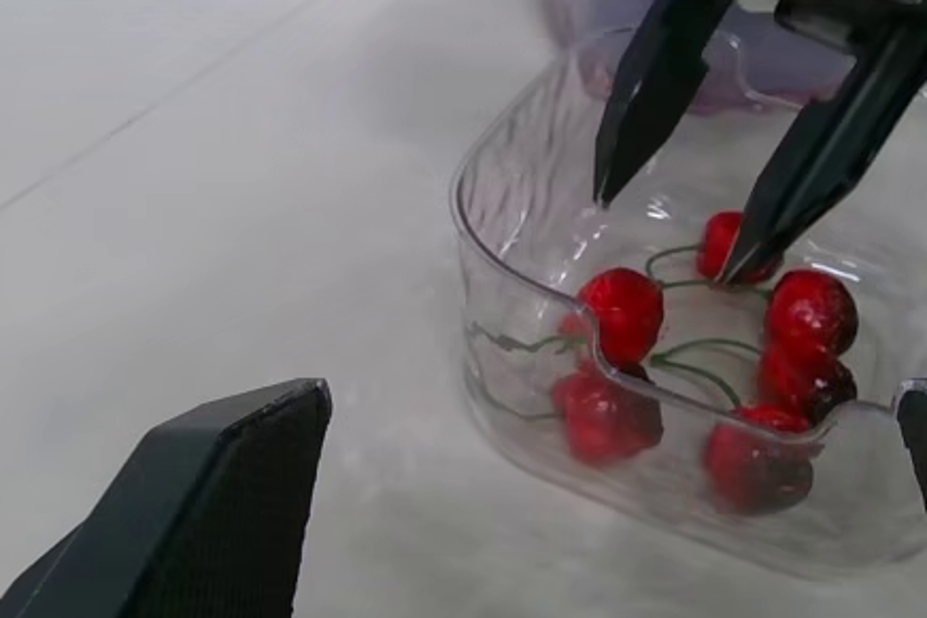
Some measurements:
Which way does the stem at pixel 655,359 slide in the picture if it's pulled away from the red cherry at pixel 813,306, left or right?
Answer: left
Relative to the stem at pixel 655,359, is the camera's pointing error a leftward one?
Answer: yes
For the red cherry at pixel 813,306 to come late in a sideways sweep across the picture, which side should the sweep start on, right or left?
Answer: left
